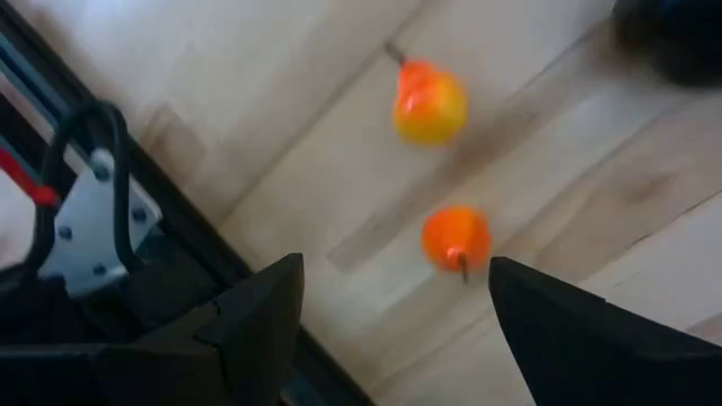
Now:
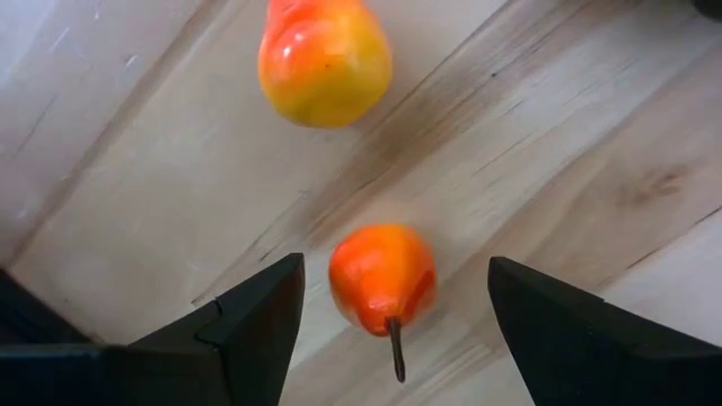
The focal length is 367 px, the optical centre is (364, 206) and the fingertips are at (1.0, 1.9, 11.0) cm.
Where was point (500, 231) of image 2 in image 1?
[538, 214]
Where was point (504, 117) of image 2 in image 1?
[539, 143]
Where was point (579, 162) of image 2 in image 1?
[591, 171]
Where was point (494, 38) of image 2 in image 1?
[534, 93]
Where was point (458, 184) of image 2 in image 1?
[509, 183]
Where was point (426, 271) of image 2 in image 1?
[486, 236]
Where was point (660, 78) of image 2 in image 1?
[642, 120]
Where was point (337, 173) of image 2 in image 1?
[429, 173]
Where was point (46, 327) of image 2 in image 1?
[243, 270]
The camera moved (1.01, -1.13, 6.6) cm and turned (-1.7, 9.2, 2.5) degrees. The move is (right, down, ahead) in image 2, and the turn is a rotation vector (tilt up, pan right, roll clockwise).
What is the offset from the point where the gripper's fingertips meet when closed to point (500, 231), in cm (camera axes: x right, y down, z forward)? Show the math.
Same point in image 1: (538, 214)
Lens distortion: small
With the camera's turn undone = (538, 214) rotated by (1.7, -9.2, -2.5) degrees = (470, 197)
Shift in y = 197 − 231 = -34 px
Pixels from centre = 197 − 206 = -9 px
Depth = (focal length × move down − pixels from centre × move ahead) ÷ shift = (367 × (-1.13) − (-9) × 6.6) ÷ (-34) = (-414.71 − (-59.4)) ÷ (-34) = -355.31 ÷ (-34) = 10.5 cm
Right of the camera = (x − centre x) × depth ÷ focal length = (500 − 364) × 10.5 ÷ 367 = 3.9 cm
Down from the camera = (y − centre y) × depth ÷ focal length = (231 − 206) × 10.5 ÷ 367 = 0.7 cm
From the fingertips = (right, down, depth) − fingertips = (3.9, 0.7, 10.5) − (1.0, 1.9, 11.0) = (2.9, -1.2, -0.5) cm
Between the fingers? maybe
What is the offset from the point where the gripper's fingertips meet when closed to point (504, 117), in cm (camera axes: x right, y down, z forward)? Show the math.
Same point in image 1: (539, 143)
Lens distortion: small
With the camera's turn undone = (539, 143) rotated by (1.7, -9.2, -2.5) degrees = (469, 130)
Shift in x = 469 − 504 = -35 px
Pixels from centre = 469 − 364 = 105 px
Depth = (focal length × move right − pixels from centre × move ahead) ÷ shift = (367 × 1.01 − 105 × 6.6) ÷ (-35) = (370.67 − 693) ÷ (-35) = -322.33 ÷ (-35) = 9.2 cm
Right of the camera = (x − centre x) × depth ÷ focal length = (504 − 364) × 9.2 ÷ 367 = 3.5 cm
Down from the camera = (y − centre y) × depth ÷ focal length = (117 − 206) × 9.2 ÷ 367 = -2.2 cm
From the fingertips = (right, down, depth) − fingertips = (3.5, -2.2, 9.2) − (1.0, 1.9, 11.0) = (2.5, -4.1, -1.8) cm
Between the fingers? no
